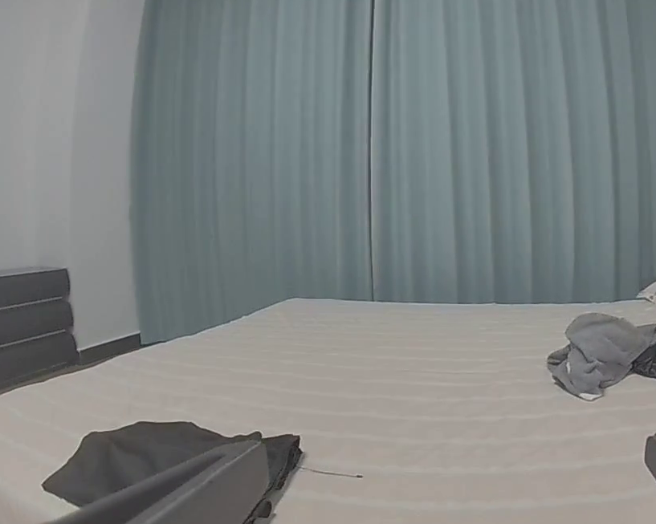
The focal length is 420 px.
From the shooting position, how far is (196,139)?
7.985 ft

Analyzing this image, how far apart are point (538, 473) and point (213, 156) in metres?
2.31

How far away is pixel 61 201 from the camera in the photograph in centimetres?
223.7

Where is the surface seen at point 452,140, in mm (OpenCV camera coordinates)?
(572, -576, 1860)

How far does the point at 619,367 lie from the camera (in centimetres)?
68.2

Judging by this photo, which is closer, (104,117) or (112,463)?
(112,463)

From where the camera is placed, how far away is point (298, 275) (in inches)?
88.38

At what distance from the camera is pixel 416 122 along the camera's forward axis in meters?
1.92

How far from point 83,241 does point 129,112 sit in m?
0.86

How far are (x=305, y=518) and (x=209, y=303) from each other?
2.15 metres

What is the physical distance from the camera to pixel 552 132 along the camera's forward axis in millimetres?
1668

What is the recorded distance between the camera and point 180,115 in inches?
97.25

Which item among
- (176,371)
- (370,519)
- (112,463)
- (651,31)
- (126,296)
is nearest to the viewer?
(370,519)

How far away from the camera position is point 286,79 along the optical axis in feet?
7.14

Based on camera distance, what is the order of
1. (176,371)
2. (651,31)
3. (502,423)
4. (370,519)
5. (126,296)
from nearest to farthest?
(370,519) → (502,423) → (176,371) → (651,31) → (126,296)

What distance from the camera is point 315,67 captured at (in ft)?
6.90

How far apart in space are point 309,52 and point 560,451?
2.17 metres

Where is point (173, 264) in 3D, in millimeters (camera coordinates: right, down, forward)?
(-948, 19, 2575)

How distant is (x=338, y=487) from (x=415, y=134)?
1.74m

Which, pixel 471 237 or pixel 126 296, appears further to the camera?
pixel 126 296

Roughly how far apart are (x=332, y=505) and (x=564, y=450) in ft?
1.06

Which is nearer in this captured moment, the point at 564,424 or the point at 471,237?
the point at 564,424

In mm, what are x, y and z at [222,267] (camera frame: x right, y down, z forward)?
(-601, 34, 2431)
